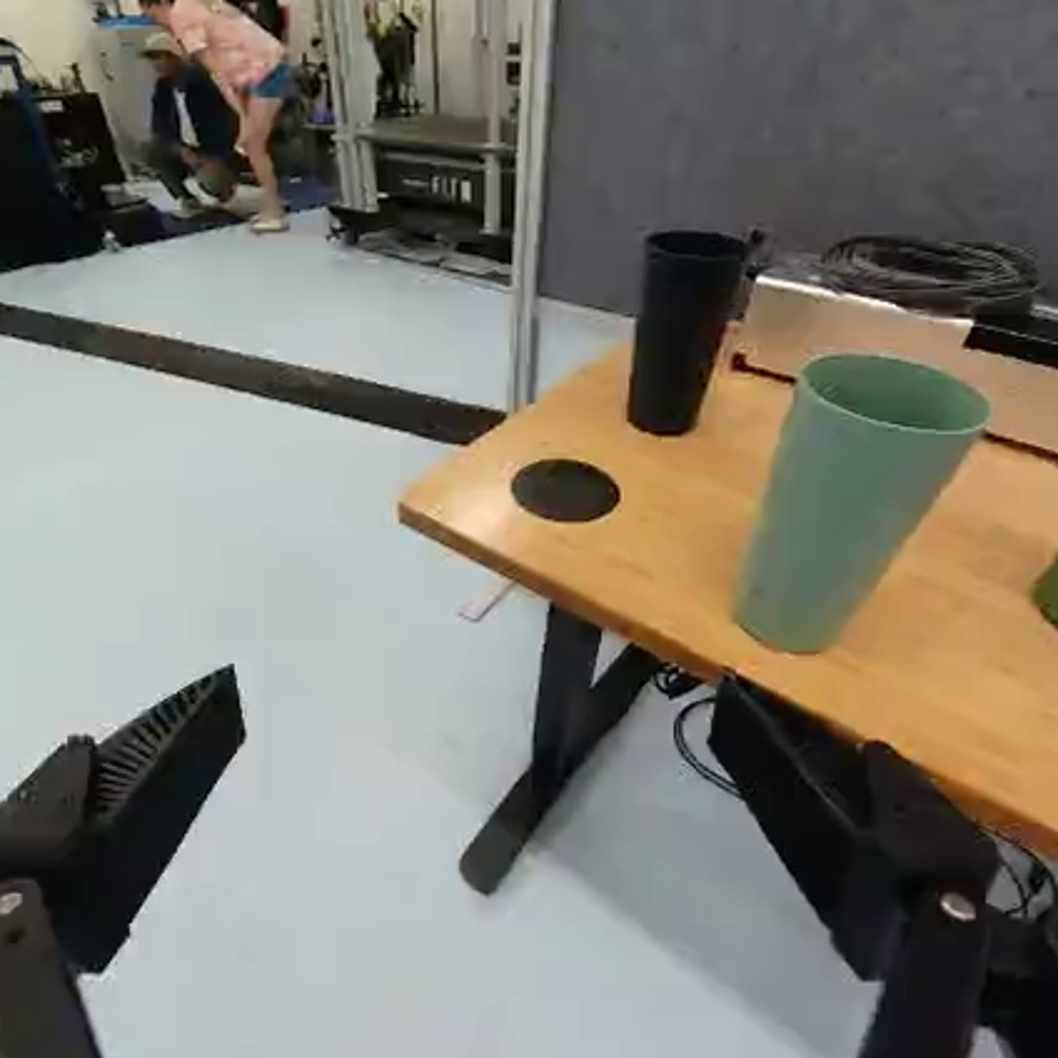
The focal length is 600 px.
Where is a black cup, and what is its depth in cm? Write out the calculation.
Pixel: (692, 268)
Edges: (672, 433), (701, 233)
Size in the image = √((701 - 672)² + (433 - 233)²) = 202 px
True size ≈ 17.6 cm
Depth = focal length × true size / size in the image = 600 × 17.6 / 202 = 52.3 cm
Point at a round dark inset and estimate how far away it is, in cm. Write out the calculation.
Pixel: (560, 487)
Edges: (512, 490), (617, 490)
Size in the image = 617 - 512 = 105 px
True size ≈ 9.0 cm
Depth = focal length × true size / size in the image = 600 × 9.0 / 105 = 51.4 cm
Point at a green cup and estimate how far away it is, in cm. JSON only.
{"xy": [882, 430], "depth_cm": 27.0}
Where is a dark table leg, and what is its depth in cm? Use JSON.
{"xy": [570, 742], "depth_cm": 98.7}
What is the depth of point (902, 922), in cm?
10.2
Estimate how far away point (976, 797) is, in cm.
30.9
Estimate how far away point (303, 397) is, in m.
2.134
